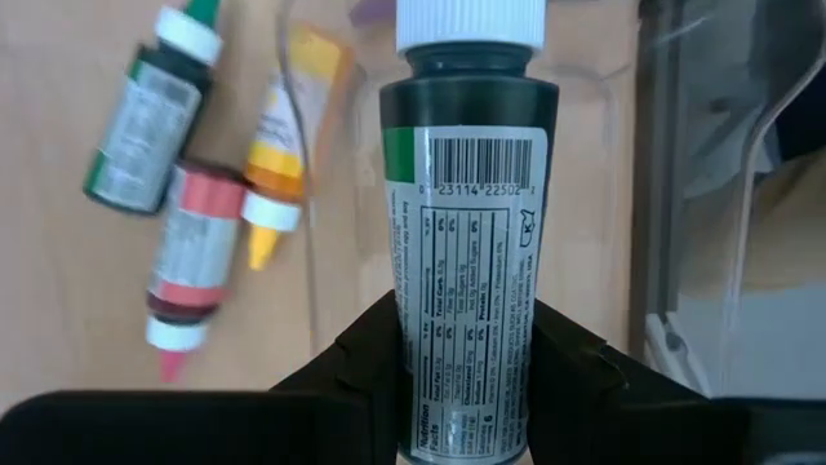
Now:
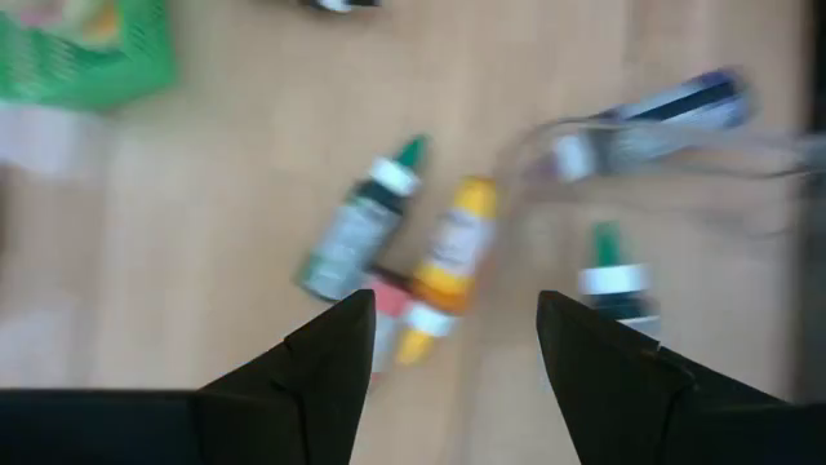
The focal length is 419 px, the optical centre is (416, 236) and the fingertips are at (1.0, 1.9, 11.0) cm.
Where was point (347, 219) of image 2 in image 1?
[136, 100]
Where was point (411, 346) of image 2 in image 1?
[254, 248]
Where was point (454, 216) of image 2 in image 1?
[285, 80]
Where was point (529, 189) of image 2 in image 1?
[365, 36]
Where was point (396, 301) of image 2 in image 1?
[226, 197]
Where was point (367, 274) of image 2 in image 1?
[178, 169]
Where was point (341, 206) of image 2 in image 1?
[126, 84]
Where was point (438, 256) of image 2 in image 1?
[270, 132]
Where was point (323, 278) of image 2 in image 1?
[120, 181]
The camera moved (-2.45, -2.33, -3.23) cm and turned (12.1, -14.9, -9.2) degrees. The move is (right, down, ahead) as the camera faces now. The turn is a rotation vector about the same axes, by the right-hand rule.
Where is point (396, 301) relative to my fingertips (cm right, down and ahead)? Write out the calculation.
Same point in image 1: (226, 197)
Lens distortion: small
Without the rotation = (226, 197) rotated by (-12.1, 14.9, 9.2) degrees = (347, 266)
Shift in x = 347 − 396 = -49 px
Pixels from centre = 347 − 416 = -69 px
Depth = (focal length × move right − pixels from centre × move ahead) ÷ shift = (419 × (-2.45) − (-69) × (-3.23)) ÷ (-49) = (-1026.55 − 222.87) ÷ (-49) = -1249.42 ÷ (-49) = 25.5 cm
Right of the camera = (x − centre x) × depth ÷ focal length = (396 − 416) × 25.5 ÷ 419 = -1.2 cm
Down from the camera = (y − centre y) × depth ÷ focal length = (301 − 236) × 25.5 ÷ 419 = 4.0 cm
Offset = (right, down, depth) − fingertips = (-1.2, 4.0, 25.5) − (1.0, 1.9, 11.0) = (-2.2, 2.1, 14.5) cm
Between the fingers? no
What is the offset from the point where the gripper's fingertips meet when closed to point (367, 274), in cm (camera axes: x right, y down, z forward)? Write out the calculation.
Same point in image 1: (178, 169)
Lens distortion: small
Without the rotation = (178, 169) rotated by (-12.1, 14.9, 9.2) degrees = (314, 236)
Shift in x = 314 − 367 = -53 px
Pixels from centre = 314 − 416 = -102 px
Depth = (focal length × move right − pixels from centre × move ahead) ÷ shift = (419 × (-2.45) − (-102) × (-3.23)) ÷ (-53) = (-1026.55 − 329.46) ÷ (-53) = -1356.01 ÷ (-53) = 25.6 cm
Right of the camera = (x − centre x) × depth ÷ focal length = (367 − 416) × 25.6 ÷ 419 = -3.0 cm
Down from the camera = (y − centre y) × depth ÷ focal length = (274 − 236) × 25.6 ÷ 419 = 2.3 cm
Offset = (right, down, depth) − fingertips = (-3.0, 2.3, 25.6) − (1.0, 1.9, 11.0) = (-4.0, 0.4, 14.6) cm
Between the fingers? no
